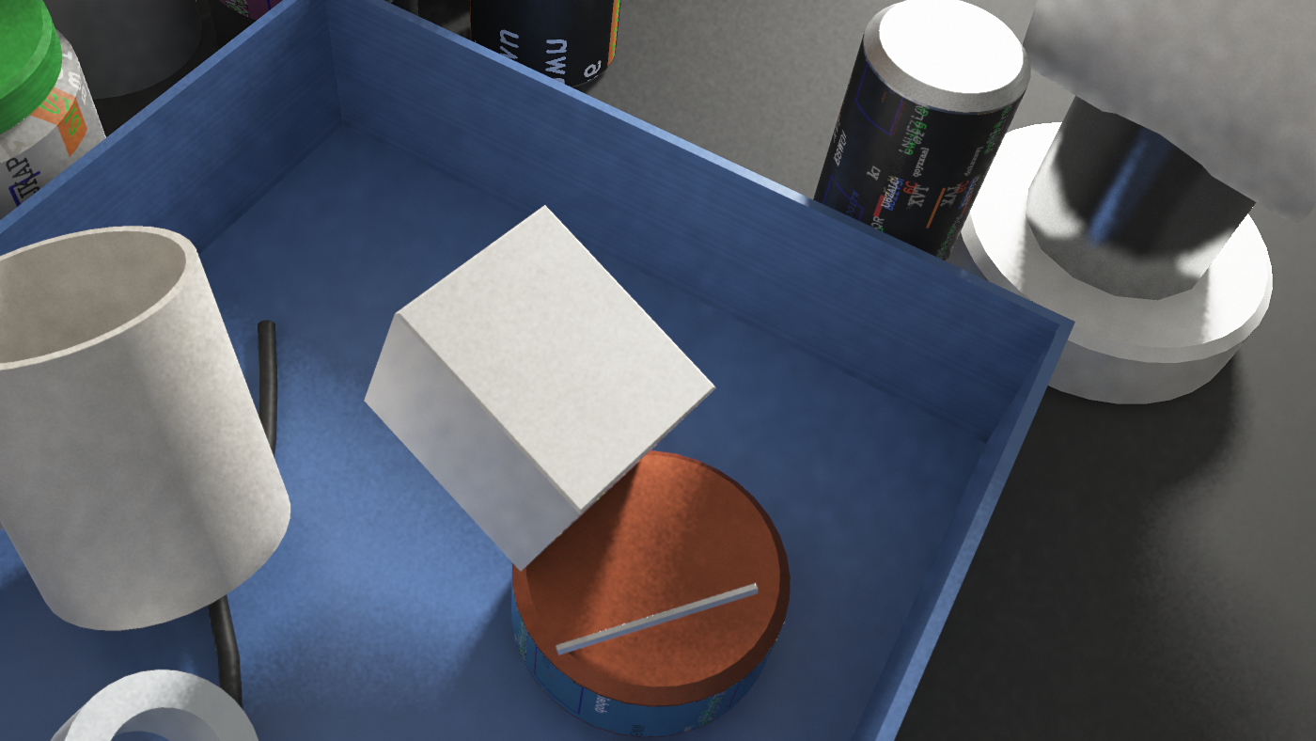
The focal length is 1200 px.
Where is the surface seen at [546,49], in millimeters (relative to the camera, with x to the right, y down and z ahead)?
(-47, -137, 509)

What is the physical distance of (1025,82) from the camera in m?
0.366

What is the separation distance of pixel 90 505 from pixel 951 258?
322 millimetres

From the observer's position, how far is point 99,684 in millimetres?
357

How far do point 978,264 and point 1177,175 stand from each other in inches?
3.15

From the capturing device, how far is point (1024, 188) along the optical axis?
18.86 inches

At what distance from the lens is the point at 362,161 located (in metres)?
0.492

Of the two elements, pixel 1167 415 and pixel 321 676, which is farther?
pixel 1167 415

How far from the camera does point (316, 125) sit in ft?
1.593

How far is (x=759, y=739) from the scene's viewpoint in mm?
369

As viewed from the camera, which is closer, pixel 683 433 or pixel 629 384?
pixel 629 384

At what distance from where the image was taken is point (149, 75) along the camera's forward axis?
0.504 meters

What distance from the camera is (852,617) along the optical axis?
39.6 centimetres

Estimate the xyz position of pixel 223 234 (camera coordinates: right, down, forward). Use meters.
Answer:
(-0.168, -0.052, 0.462)

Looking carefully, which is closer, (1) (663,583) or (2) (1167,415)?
(1) (663,583)

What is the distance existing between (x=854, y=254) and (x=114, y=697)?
0.859 feet

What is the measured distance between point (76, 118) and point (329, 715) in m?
0.204
